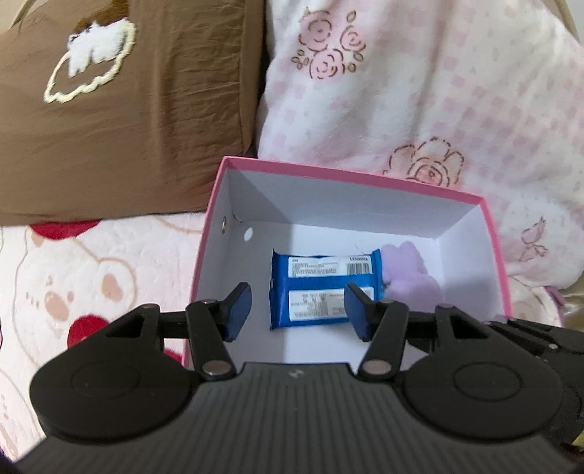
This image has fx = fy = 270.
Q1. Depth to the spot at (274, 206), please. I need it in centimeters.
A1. 29.2

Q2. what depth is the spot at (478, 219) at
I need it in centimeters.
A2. 26.0

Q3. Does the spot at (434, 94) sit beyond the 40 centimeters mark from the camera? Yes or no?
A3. No

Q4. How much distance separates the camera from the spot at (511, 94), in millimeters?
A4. 191

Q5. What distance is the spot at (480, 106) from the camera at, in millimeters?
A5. 212

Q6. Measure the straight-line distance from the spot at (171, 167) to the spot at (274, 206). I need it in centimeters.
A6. 11.7

